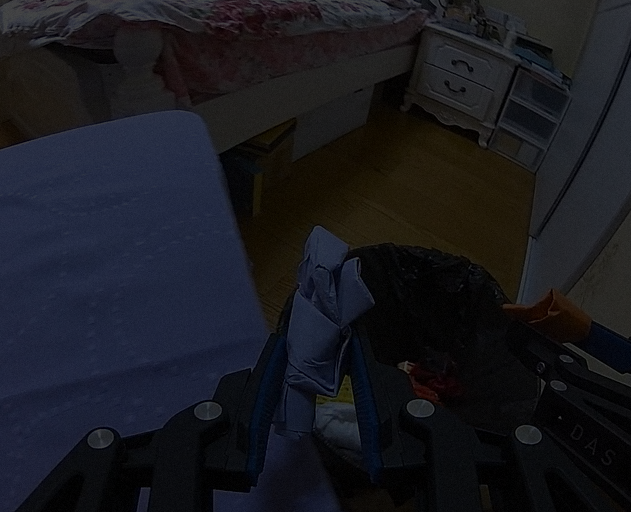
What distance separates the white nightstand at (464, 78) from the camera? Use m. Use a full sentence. The white nightstand at (464, 78) is at a depth of 1.575 m.
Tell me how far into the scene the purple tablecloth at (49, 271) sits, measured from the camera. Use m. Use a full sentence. In this image, the depth of the purple tablecloth at (49, 271) is roughly 0.161 m.
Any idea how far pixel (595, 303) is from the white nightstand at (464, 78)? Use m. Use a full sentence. Pixel (595, 303) and the white nightstand at (464, 78) sit about 1.535 m from each other.
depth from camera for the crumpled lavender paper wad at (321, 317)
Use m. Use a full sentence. The depth of the crumpled lavender paper wad at (321, 317) is 0.119 m.
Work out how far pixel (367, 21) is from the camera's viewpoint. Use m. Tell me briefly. Pixel (367, 21) is at a depth of 1.075 m.
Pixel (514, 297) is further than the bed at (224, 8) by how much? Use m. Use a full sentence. How much farther pixel (514, 297) is than the bed at (224, 8) from the camera: 0.388 m.
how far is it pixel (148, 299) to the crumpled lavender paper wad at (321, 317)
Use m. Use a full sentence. A straight line from pixel (148, 299) to the crumpled lavender paper wad at (321, 317) would be 0.092 m long.
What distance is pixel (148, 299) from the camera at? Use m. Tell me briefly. The camera's distance to pixel (148, 299) comes out to 0.159 m.
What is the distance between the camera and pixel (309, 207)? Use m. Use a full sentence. The estimated depth of pixel (309, 207) from the camera is 1.160 m.
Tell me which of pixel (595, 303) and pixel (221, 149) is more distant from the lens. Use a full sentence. Between pixel (595, 303) and pixel (221, 149), the one lying at greater depth is pixel (221, 149).
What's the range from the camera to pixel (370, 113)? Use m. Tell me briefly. In camera coordinates, pixel (370, 113) has a depth of 1.776 m.
